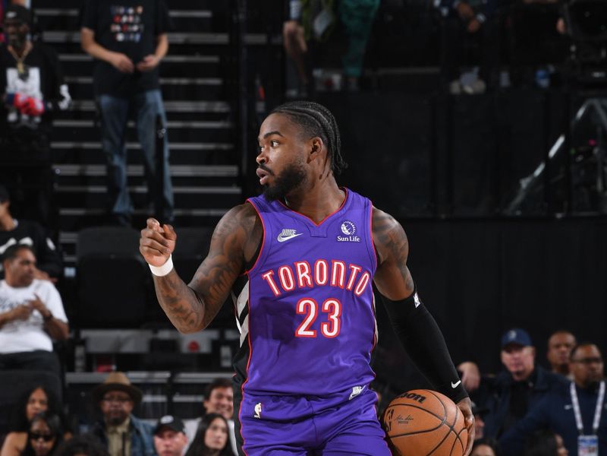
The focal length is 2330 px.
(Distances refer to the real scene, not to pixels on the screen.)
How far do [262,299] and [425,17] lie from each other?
1506 cm

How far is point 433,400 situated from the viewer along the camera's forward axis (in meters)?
9.43

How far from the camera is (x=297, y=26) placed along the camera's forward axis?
2320 centimetres

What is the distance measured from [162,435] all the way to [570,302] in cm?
647

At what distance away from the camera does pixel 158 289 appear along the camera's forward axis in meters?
8.39

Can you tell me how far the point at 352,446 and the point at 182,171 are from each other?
656 inches

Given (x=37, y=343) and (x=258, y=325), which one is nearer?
(x=258, y=325)

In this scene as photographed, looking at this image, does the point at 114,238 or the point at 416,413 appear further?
the point at 114,238

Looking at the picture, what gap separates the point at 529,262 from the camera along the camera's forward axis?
22.6 m

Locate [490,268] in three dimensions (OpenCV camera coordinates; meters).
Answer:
(1.82, 0.39, 22.66)

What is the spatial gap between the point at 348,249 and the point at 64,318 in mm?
10524

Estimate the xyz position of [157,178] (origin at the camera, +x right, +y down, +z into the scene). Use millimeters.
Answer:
(-1360, -463, 21719)

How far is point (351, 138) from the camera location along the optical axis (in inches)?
902

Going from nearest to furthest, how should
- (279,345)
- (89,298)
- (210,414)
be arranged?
1. (279,345)
2. (210,414)
3. (89,298)

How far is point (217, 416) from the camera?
16.7 meters

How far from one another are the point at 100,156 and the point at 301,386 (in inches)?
670

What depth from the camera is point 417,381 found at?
2219 centimetres

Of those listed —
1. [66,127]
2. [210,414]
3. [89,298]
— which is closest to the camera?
[210,414]

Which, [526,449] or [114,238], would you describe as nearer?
[526,449]

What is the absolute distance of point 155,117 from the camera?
22.5 m

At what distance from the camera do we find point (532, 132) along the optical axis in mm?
23094

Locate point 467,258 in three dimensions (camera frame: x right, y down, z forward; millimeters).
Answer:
(1594, 300, 22734)

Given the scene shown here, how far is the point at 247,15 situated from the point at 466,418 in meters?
18.6
